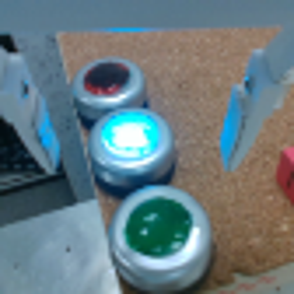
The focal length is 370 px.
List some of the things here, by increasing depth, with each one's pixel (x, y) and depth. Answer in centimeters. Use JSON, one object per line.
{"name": "silver button with green top", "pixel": [159, 239], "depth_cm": 22.4}
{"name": "silver button with blue light", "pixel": [127, 148], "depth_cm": 27.1}
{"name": "silver button with red top", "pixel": [103, 85], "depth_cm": 32.1}

